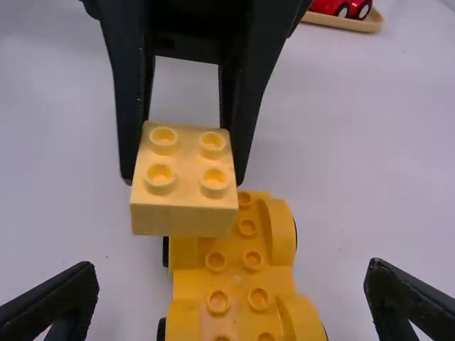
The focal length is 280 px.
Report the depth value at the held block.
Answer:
approximately 87 millimeters
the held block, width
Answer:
approximately 31 millimeters
